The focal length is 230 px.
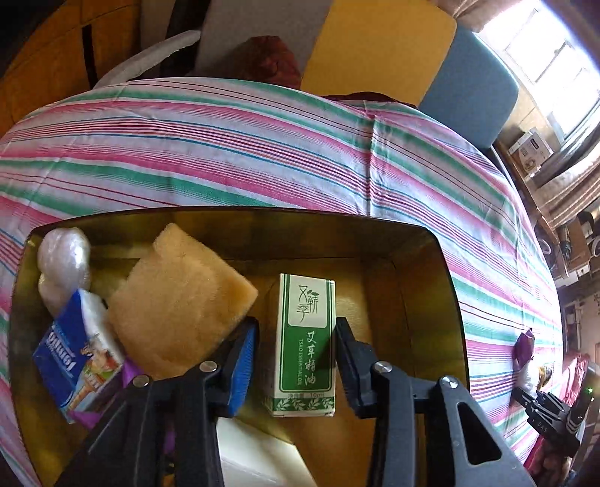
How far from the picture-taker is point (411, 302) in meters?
0.15

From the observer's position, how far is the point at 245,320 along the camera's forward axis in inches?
4.34

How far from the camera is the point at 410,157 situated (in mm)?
246

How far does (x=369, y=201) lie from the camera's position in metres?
0.21

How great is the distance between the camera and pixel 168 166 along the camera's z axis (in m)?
0.17

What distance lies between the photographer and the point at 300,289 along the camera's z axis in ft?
0.36

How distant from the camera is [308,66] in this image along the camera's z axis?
1.710 ft

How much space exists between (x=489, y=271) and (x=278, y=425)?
31.4 centimetres

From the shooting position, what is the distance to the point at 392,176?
229mm

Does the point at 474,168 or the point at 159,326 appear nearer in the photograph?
the point at 159,326

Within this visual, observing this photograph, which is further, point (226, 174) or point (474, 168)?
point (474, 168)

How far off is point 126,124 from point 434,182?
38.3 cm

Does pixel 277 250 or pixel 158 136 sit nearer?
pixel 277 250

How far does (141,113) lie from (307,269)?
261mm

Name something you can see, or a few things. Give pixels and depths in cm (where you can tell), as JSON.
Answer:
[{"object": "gold box", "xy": [432, 284], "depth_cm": 13.3}, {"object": "blue tissue pack", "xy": [74, 356]}, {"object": "yellow sponge", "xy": [175, 299], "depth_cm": 9.2}]

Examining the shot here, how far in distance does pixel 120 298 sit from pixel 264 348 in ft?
0.26

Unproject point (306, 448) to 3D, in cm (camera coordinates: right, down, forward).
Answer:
(0.7, 12.2, 11.3)

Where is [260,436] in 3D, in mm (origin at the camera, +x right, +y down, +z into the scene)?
(-21, 107, 109)
